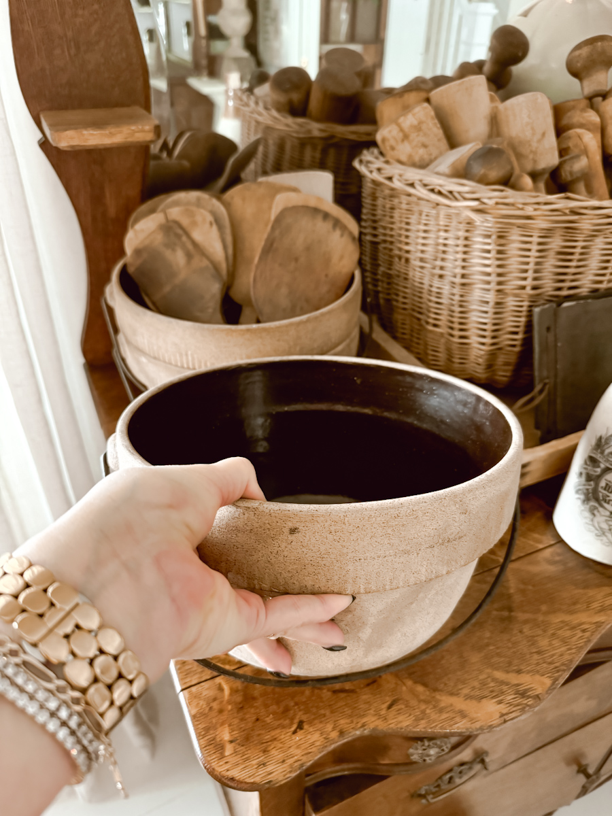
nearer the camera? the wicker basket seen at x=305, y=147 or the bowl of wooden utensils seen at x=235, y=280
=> Looks like the bowl of wooden utensils.
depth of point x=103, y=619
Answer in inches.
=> About 14.9 in.
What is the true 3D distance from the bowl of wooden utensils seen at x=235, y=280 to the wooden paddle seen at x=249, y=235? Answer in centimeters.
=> roughly 4.4 cm
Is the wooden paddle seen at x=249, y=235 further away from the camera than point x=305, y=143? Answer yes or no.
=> no
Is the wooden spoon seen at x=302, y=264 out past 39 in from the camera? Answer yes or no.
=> no
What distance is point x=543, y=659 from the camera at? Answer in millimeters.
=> I'd estimate 550 mm.
